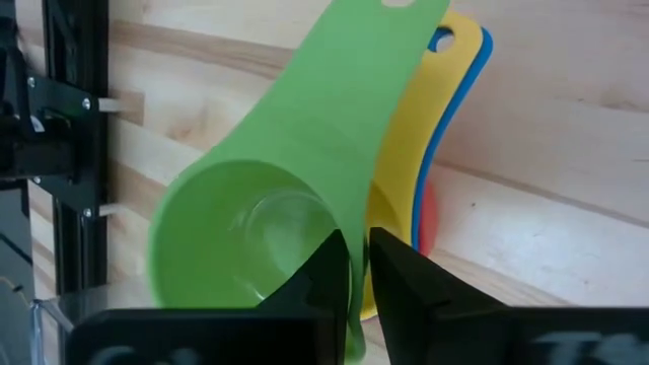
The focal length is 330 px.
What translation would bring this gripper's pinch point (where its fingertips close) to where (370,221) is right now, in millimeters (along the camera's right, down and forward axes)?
(8, -4, 28)

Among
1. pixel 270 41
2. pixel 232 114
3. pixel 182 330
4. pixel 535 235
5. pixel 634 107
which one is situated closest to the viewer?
pixel 182 330

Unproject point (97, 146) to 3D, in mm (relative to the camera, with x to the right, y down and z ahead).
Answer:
(-217, -37, 307)

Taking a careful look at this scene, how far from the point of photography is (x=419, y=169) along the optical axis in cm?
13.0

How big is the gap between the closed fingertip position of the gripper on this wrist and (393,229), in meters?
0.030

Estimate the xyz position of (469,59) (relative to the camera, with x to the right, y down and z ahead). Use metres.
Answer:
(0.051, -0.046, 0.118)

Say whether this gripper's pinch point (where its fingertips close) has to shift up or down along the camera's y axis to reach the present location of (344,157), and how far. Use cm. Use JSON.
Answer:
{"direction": "up", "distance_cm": 2.9}

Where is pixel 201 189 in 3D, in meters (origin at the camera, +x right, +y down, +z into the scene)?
(-0.049, 0.001, 0.127)

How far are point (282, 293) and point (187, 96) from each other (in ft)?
0.795

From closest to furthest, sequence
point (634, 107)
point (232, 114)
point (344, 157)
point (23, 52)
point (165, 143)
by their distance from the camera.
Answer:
point (344, 157) < point (634, 107) < point (232, 114) < point (165, 143) < point (23, 52)

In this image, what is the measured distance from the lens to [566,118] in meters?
0.145

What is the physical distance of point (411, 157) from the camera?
0.130m

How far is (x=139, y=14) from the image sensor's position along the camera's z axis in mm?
275

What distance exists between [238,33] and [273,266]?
0.544ft

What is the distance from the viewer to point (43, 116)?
318 millimetres

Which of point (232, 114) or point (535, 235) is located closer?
point (535, 235)

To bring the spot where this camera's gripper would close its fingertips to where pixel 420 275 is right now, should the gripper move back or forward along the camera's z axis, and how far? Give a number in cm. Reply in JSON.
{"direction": "back", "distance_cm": 3.8}

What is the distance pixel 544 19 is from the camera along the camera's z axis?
0.469 feet

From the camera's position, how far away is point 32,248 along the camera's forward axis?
0.473m

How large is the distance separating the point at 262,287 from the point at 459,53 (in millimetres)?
125

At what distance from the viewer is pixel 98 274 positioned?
37.0 centimetres

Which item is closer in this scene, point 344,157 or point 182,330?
point 182,330

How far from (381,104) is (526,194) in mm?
94

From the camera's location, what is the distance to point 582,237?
14.9 cm

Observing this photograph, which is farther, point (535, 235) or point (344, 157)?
point (535, 235)

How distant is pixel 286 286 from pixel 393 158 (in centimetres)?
8.1

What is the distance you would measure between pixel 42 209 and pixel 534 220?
555mm
